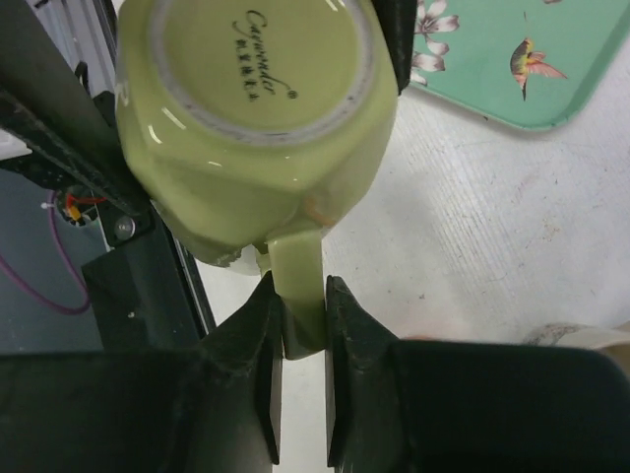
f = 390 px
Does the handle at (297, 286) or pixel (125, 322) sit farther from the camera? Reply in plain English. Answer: Depth comparison of the handle at (297, 286) and pixel (125, 322): the farther is pixel (125, 322).
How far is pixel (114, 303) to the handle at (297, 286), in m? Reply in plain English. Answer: distance from pixel (114, 303) to the handle at (297, 286) is roughly 0.444 metres
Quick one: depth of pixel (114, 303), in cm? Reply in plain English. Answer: Along the camera's viewing axis, pixel (114, 303) is 47.7 centimetres out.
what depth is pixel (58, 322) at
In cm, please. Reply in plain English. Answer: The camera sees pixel (58, 322) at a depth of 50.2 centimetres.
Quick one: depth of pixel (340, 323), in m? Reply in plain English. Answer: Pixel (340, 323) appears at a camera distance of 0.094 metres.
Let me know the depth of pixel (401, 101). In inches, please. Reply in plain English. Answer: Pixel (401, 101) sits 15.4 inches from the camera.
